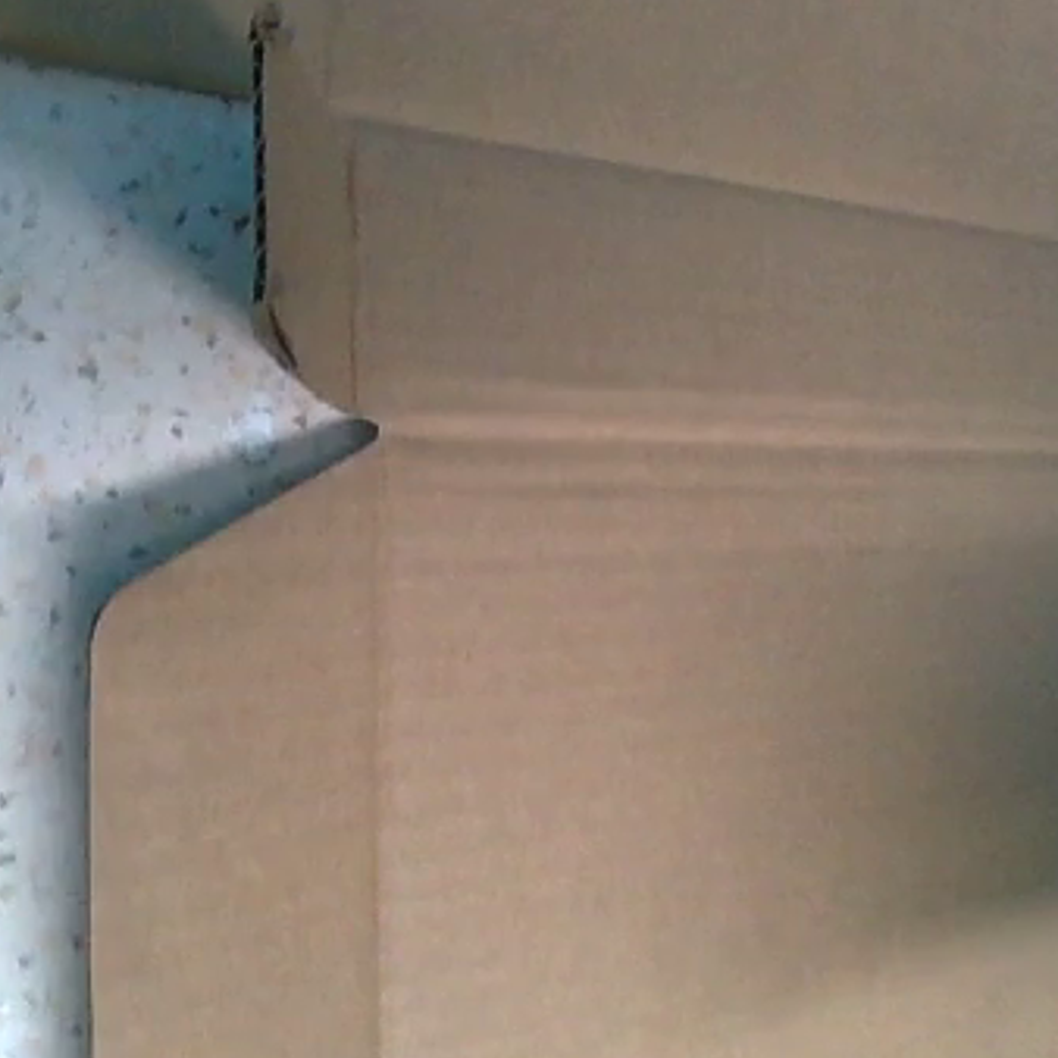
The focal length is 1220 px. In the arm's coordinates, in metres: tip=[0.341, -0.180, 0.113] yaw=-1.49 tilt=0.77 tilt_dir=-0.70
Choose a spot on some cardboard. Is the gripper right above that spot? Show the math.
Cardboard: at (846, 179)
Where the gripper would land: (167, 753)
Error right in the image ≈ 0.138 m
Error up in the image ≈ 0.105 m
Image right, in the arm's axes = (cos(yaw), sin(yaw)) = (cos(-1.49), sin(-1.49)) = (0.081, -0.997)
Image up, in the arm's axes = (-sin(yaw), cos(yaw)) = (0.997, 0.081)
Move = error right × image right + error up × image up = 0.138 × (0.081, -0.997) + 0.105 × (0.997, 0.081) = (0.116, -0.129) m
Target = tip + move = (0.341, -0.180) + (0.116, -0.129) = (0.457, -0.309) m
Length of the move = √(0.116² + (-0.129)²) = 0.173 m
Lined up (within 0.02 m)? 0.173 ≥ 0.02, so no
